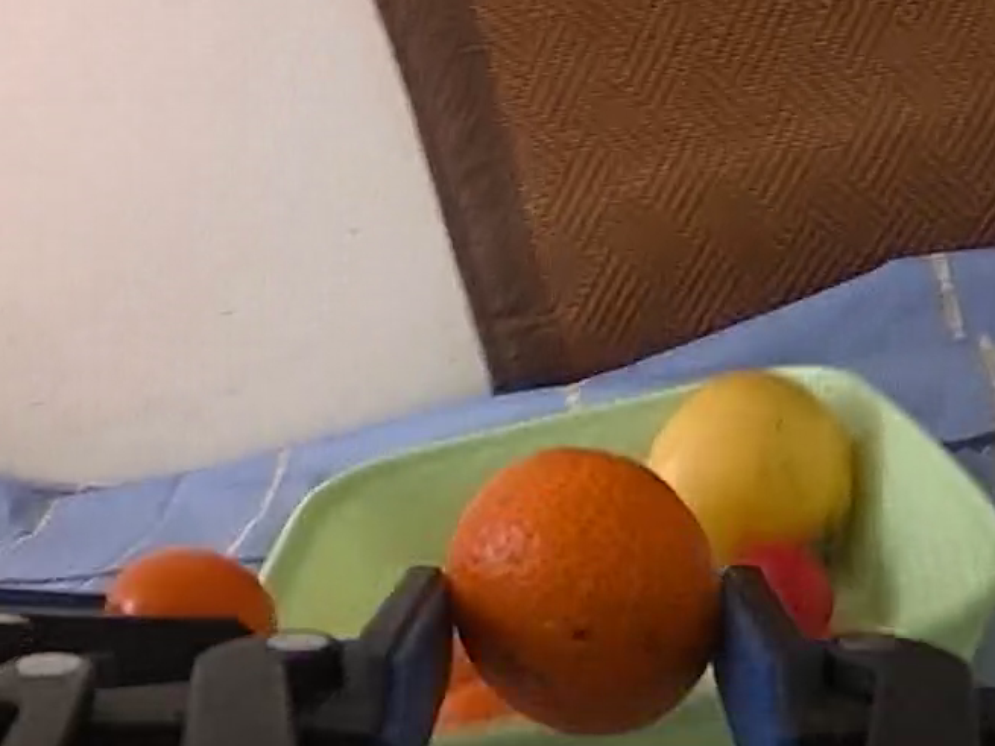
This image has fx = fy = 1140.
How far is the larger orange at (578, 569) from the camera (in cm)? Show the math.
Physical span ≈ 3.6 cm
Opposite edges: (546, 451), (623, 731)
Span in the image = sqrt((623 - 546)^2 + (731 - 451)^2) = 290 px
Distance = focal length * physical span / span in the image = 1140 * 3.6 / 290 = 14.2 cm
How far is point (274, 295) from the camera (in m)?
0.51
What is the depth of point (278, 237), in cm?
50.3
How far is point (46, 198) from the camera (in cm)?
51.5
